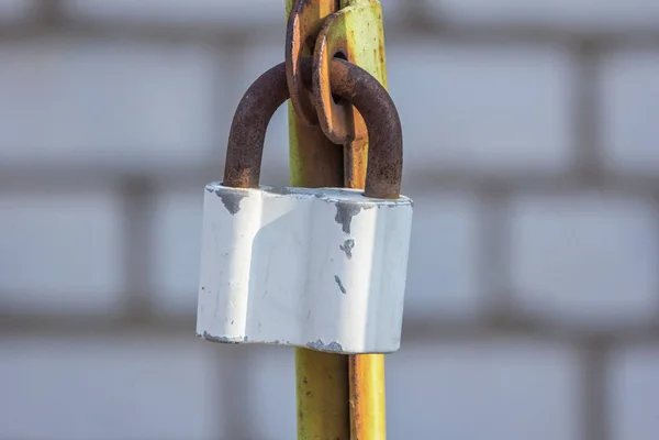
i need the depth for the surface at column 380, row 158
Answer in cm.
approx. 35.0 cm
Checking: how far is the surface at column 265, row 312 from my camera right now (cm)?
approx. 35.1 cm
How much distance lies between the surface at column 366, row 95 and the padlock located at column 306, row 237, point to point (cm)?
approx. 4.8 cm
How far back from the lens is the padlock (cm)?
approx. 35.0 cm
